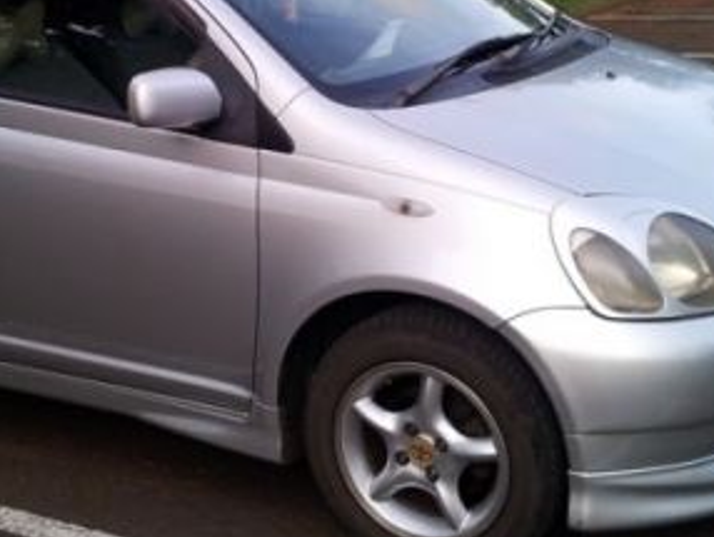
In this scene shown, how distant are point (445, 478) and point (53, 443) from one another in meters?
1.46

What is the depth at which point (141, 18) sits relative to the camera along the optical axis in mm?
4118

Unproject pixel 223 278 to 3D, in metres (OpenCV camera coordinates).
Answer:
(-0.33, 0.02, 3.93)

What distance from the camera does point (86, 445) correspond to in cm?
469

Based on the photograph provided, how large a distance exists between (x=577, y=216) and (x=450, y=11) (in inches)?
47.6

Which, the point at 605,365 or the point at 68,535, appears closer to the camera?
the point at 605,365

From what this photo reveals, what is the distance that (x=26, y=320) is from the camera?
4.32 m

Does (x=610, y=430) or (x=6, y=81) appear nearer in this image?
(x=610, y=430)

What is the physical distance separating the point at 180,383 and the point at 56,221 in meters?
0.54

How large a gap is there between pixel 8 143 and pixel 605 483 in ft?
5.88

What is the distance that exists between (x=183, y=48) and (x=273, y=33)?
9.2 inches

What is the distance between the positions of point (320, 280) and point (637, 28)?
1166 centimetres

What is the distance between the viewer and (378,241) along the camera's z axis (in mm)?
3695

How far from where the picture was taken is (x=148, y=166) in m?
4.00

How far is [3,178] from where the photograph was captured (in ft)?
13.8

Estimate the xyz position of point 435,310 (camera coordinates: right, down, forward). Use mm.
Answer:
(177, 95, 3674)

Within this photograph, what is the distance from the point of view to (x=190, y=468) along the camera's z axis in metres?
4.52

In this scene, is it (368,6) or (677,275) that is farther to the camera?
(368,6)

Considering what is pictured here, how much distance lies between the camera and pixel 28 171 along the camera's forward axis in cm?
418

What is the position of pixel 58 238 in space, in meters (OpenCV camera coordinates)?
(-0.78, -0.08, 4.17)

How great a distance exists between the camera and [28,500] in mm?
4328
